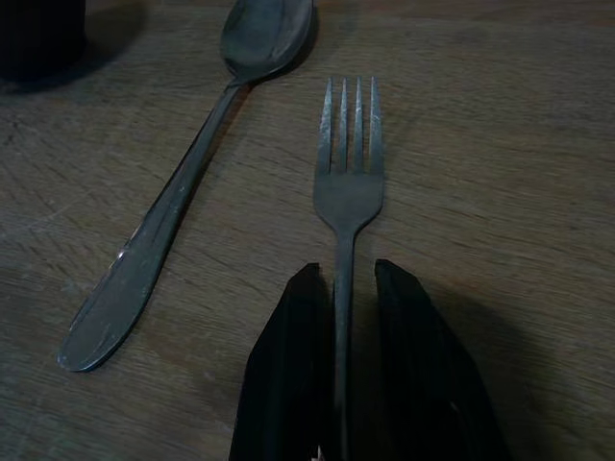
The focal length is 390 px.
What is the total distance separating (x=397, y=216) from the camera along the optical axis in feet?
0.388

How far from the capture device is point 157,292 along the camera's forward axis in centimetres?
11.5

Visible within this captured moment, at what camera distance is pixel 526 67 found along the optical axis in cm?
14.3

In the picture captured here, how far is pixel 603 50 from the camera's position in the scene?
0.142 meters

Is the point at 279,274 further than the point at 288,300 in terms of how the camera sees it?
Yes

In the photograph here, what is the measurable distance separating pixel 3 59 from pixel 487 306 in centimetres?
21.0

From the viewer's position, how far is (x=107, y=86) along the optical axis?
176 millimetres

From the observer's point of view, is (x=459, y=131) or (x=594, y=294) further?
(x=459, y=131)

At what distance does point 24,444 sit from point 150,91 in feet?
0.440

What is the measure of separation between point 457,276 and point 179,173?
97 millimetres

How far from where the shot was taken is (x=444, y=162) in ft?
0.413

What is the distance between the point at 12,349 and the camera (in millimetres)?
111

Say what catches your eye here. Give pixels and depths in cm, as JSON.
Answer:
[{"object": "metal fork", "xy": [348, 182], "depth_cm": 12.2}]

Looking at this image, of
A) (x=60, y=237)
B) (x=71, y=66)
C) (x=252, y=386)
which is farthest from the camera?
(x=71, y=66)

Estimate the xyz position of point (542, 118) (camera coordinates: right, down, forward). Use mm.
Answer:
(80, -36, 130)

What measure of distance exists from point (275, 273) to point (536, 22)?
0.146m

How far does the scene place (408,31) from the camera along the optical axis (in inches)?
6.42

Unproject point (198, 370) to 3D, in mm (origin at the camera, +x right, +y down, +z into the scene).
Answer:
(-29, 39, 102)
